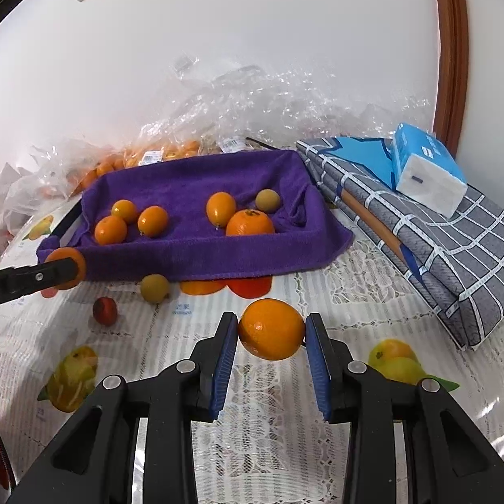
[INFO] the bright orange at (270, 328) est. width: 3.0 cm
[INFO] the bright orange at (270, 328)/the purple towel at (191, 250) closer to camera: the bright orange
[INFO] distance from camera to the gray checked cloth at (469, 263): 17.9 cm
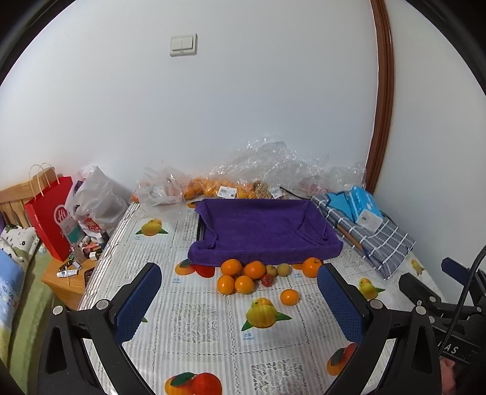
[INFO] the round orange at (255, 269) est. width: 3.6 cm
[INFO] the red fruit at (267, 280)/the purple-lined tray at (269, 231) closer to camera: the red fruit
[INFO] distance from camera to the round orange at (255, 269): 33.3 cm
